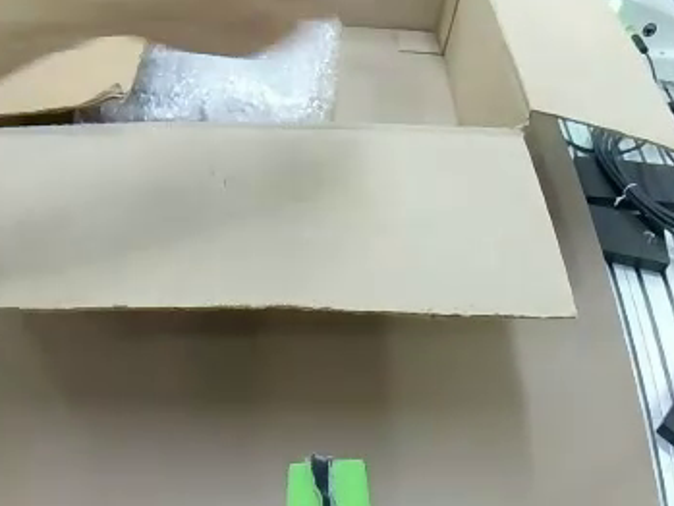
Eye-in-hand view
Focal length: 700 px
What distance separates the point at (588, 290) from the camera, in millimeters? It's 448mm away.
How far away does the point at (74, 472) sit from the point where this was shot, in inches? That's 13.5in.
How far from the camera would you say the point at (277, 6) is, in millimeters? It's roughly 259mm from the lens.
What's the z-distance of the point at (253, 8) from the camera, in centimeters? Depth: 25.5cm.
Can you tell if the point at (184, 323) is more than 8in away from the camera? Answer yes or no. yes
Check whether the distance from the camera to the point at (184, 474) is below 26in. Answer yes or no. yes
